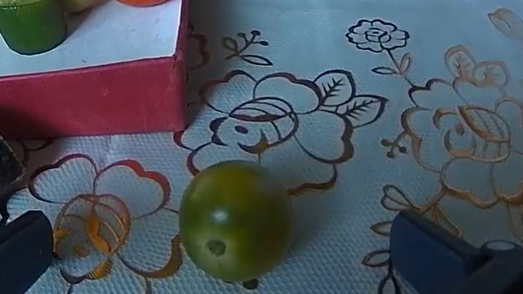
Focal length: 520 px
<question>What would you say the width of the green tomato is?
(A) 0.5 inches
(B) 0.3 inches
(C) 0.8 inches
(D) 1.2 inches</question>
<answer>(D) 1.2 inches</answer>
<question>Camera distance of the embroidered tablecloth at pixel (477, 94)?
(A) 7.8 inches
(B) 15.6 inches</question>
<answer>(A) 7.8 inches</answer>
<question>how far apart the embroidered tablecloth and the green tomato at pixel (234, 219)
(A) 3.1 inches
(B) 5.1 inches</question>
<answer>(B) 5.1 inches</answer>
